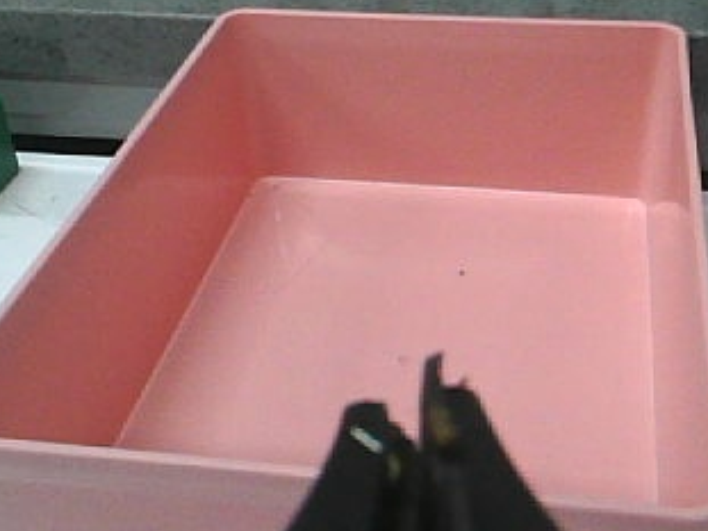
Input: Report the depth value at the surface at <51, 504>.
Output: The camera is 34.8 centimetres from the surface at <51, 504>.
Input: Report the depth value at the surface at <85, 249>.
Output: The camera is 43.5 centimetres from the surface at <85, 249>.
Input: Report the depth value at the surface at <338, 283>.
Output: The camera is 54.8 centimetres from the surface at <338, 283>.
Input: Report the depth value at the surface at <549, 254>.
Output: The camera is 56.2 centimetres from the surface at <549, 254>.
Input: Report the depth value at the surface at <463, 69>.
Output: The camera is 56.8 centimetres from the surface at <463, 69>.
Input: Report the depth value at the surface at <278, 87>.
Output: The camera is 59.5 centimetres from the surface at <278, 87>.
